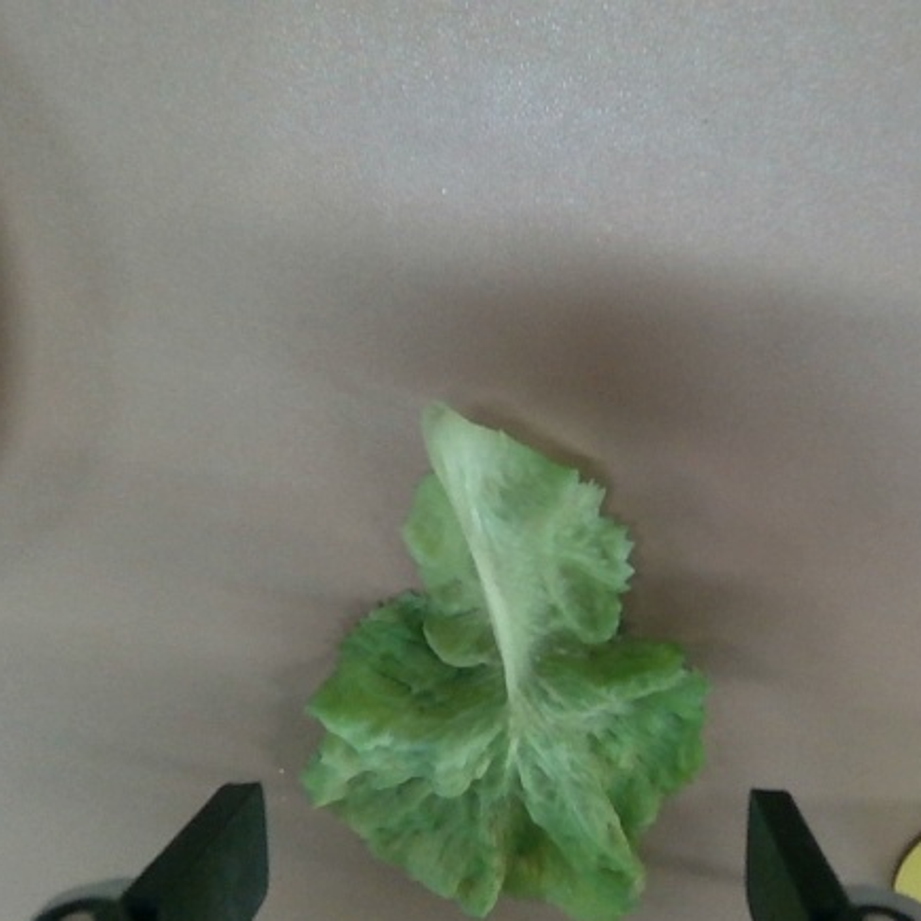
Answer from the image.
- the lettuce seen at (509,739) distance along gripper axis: 7.4 cm
